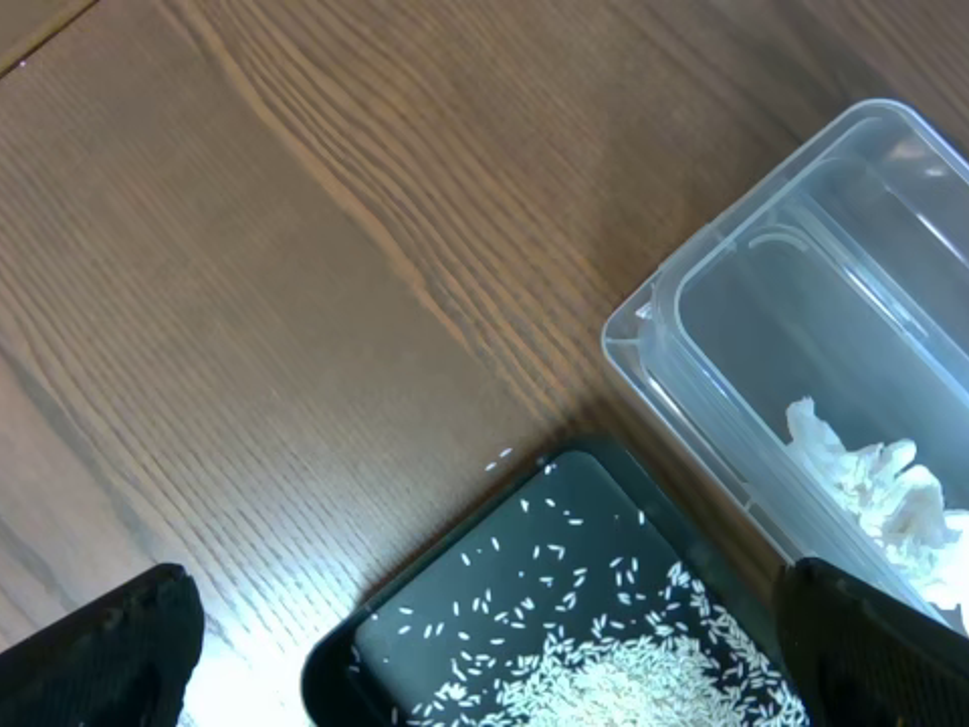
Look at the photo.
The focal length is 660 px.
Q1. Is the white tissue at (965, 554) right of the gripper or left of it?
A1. right

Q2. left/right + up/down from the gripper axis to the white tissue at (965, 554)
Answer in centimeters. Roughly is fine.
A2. right: 22 and down: 14

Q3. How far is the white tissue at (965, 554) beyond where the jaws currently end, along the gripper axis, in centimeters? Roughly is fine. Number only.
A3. 16

